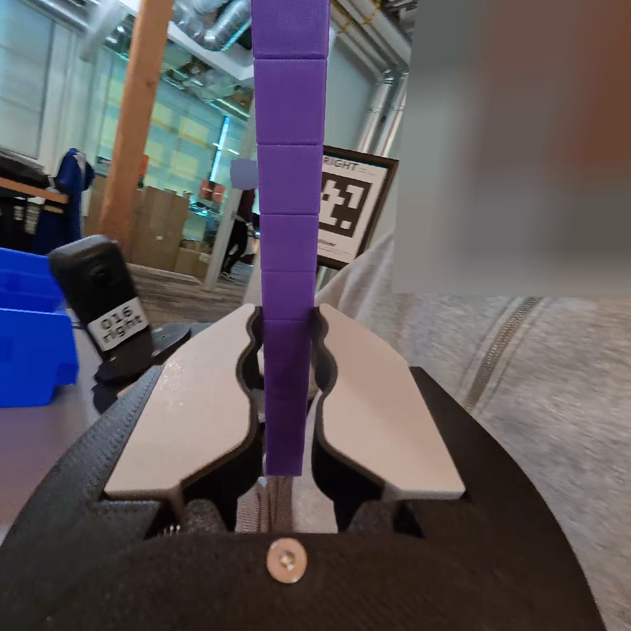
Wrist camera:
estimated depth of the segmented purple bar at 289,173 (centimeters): 10
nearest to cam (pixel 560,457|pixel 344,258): pixel 560,457
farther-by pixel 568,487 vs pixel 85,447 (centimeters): 15
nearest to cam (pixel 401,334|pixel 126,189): pixel 401,334
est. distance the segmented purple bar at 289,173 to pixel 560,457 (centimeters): 24
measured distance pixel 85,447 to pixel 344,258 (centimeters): 82
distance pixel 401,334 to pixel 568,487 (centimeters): 17
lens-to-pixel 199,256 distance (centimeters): 443
